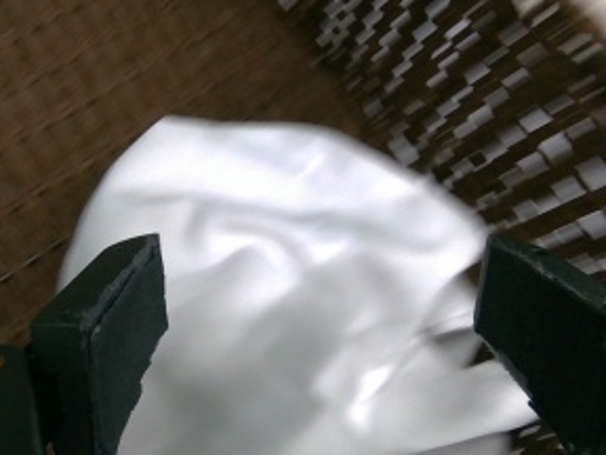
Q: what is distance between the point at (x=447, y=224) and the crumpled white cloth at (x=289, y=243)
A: Approximately 7 centimetres.
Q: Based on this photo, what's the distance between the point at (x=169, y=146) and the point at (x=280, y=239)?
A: Approximately 7 centimetres.
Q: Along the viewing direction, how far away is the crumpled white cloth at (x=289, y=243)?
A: Approximately 20 centimetres.
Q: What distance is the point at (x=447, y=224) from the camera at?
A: Approximately 21 centimetres.
